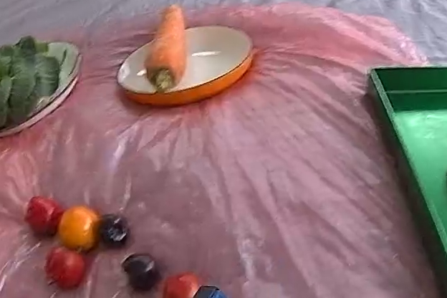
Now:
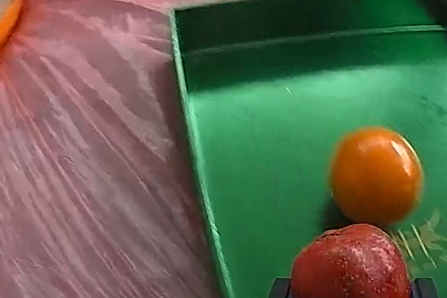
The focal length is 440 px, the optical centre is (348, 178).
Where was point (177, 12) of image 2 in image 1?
[375, 70]
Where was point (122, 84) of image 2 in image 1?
[346, 102]
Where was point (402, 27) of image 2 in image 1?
out of view
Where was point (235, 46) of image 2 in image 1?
[399, 92]
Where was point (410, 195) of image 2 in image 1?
out of view
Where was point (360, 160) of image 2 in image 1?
out of view
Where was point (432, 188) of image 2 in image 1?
out of view
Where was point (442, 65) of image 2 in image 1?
out of view
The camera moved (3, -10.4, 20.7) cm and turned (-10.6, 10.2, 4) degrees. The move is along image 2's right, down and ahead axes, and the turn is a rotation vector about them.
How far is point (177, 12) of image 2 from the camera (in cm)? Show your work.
In image 1: (375, 70)
Lens distortion: too large to triangulate
Depth: about 21.4 cm
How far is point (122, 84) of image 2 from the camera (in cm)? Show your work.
In image 1: (346, 102)
Lens distortion: too large to triangulate
Depth: about 20.8 cm
